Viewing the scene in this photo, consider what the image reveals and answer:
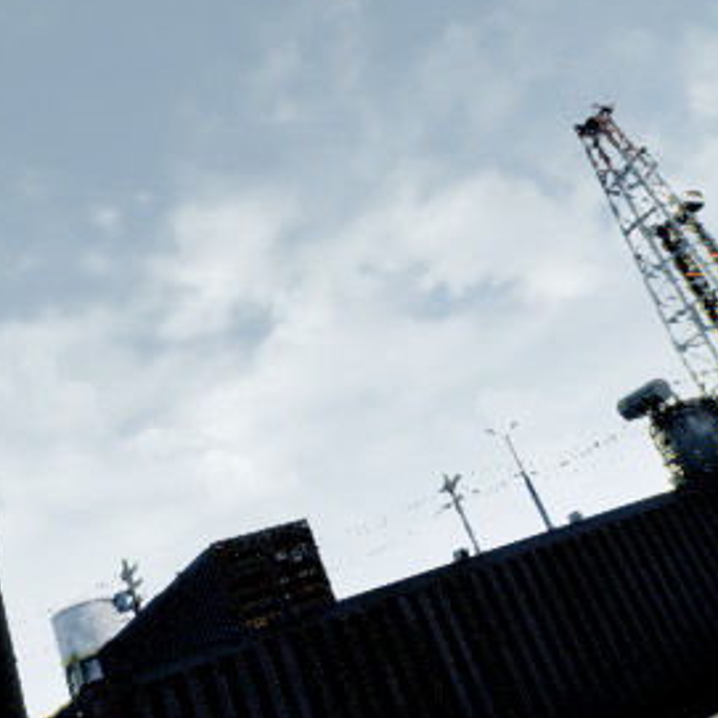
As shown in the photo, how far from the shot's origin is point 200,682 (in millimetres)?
9333

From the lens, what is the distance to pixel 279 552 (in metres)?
20.4

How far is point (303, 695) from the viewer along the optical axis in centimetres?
981

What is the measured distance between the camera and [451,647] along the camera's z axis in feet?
36.3

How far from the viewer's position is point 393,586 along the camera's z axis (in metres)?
11.0

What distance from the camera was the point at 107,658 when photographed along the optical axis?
91.7ft

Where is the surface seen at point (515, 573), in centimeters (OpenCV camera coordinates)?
(206, 302, 1211)

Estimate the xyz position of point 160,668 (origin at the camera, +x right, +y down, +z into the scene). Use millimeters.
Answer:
(-2221, 3415, 9160)

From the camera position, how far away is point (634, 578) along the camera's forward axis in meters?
13.1

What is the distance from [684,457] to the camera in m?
29.8

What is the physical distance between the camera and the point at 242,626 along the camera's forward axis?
1911 centimetres
